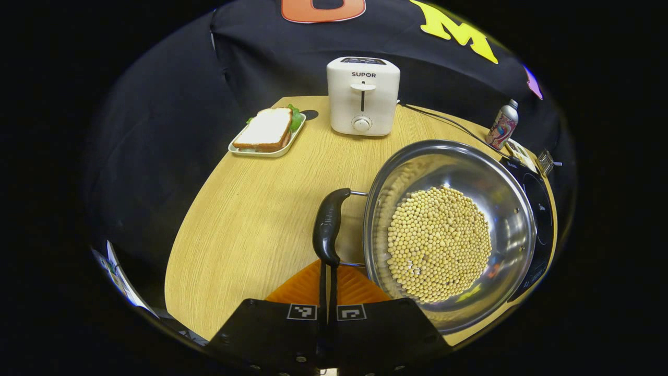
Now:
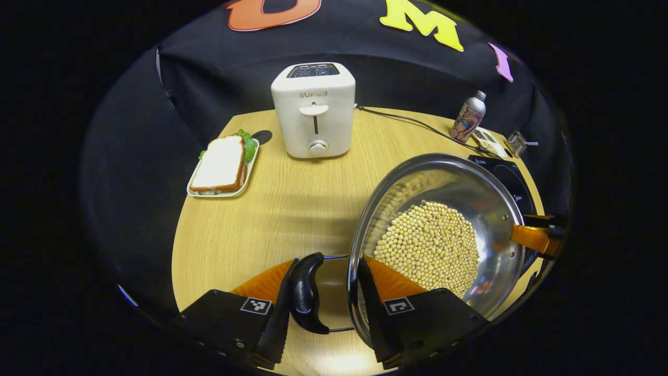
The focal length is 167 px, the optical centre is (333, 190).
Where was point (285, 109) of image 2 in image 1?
[337, 84]
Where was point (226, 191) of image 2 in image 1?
[267, 150]
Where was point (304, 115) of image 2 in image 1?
[354, 90]
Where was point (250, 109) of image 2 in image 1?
[299, 93]
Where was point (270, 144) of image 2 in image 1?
[315, 121]
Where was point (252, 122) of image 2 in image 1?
[300, 103]
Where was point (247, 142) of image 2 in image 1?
[295, 115]
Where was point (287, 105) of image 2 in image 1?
[339, 81]
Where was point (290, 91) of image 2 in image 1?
[344, 70]
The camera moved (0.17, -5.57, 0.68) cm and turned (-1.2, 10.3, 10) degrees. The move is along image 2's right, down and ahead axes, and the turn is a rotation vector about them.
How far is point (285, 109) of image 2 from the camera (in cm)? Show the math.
In image 1: (337, 84)
Lens distortion: too large to triangulate
Depth by eye ≈ 18.6 cm
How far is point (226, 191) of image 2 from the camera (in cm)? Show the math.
In image 1: (267, 150)
Lens distortion: too large to triangulate
Depth by eye ≈ 21.1 cm
